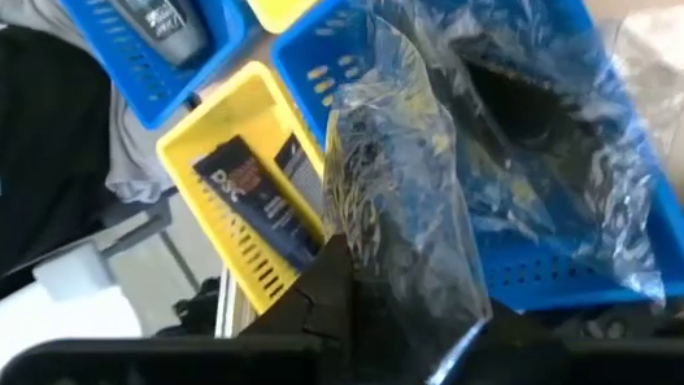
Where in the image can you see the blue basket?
(582, 114)

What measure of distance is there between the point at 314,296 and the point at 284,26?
5.45 inches

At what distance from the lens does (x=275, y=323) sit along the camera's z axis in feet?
0.205

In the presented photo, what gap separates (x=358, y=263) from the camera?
0.085 metres

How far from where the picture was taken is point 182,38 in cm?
25.4

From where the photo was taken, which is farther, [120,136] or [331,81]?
[120,136]

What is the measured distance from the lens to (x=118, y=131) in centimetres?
70.1

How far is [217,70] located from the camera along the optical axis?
0.209 m

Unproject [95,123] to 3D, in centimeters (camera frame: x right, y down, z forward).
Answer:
(-41.5, -11.6, 68.4)

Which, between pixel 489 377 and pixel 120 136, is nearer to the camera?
pixel 489 377

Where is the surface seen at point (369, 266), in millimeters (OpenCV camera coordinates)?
(5, 14, 81)

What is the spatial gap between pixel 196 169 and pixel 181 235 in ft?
5.189

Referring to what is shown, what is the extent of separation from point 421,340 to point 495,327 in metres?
0.014

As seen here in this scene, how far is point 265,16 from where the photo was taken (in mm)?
176

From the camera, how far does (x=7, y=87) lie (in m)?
0.605

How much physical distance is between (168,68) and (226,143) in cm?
6.2

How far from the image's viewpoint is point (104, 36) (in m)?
0.250

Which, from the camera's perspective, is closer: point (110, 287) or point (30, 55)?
point (30, 55)
